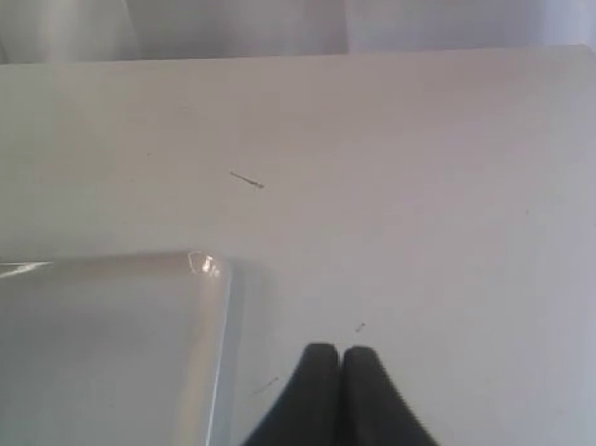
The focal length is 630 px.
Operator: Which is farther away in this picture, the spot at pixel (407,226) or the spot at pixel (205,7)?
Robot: The spot at pixel (205,7)
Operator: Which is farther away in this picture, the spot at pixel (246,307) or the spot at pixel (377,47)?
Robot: The spot at pixel (377,47)
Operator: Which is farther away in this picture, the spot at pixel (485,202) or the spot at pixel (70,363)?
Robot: The spot at pixel (485,202)
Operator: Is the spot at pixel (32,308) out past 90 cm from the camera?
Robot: Nope
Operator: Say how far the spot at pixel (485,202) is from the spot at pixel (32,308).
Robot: About 30.6 cm
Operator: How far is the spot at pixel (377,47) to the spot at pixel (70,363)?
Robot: About 51.5 cm
